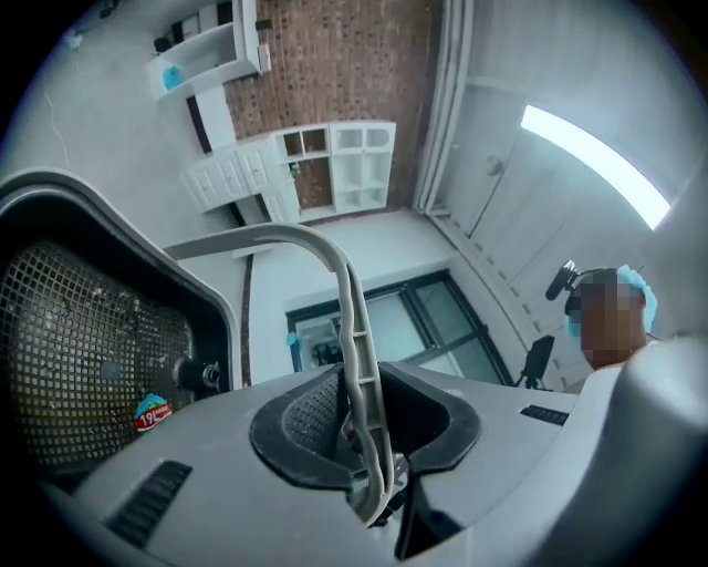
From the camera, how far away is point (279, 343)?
1.436 m

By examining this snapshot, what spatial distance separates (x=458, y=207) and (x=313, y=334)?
2.491m

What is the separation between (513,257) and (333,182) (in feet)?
7.013

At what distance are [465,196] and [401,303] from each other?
165.3 cm

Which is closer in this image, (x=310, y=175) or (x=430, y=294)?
(x=310, y=175)

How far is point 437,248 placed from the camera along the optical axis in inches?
80.87

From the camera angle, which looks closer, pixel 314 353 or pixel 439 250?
pixel 314 353

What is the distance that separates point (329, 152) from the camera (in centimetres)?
134.1

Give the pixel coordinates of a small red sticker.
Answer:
(152,412)

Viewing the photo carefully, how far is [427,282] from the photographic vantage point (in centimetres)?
219.6

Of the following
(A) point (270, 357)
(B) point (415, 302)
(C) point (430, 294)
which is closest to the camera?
(A) point (270, 357)

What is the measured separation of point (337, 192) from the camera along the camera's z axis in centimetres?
170.2

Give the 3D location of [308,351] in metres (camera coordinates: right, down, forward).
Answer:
(-0.527, 0.717, 1.623)

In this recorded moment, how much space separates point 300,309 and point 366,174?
1.714 metres

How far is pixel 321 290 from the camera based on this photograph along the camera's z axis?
1662 millimetres

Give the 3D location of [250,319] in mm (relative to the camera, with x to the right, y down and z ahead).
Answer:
(-1047, 356, 1432)

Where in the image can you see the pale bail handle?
(353, 321)

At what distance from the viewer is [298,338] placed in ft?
5.457

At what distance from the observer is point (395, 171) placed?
1.939 meters
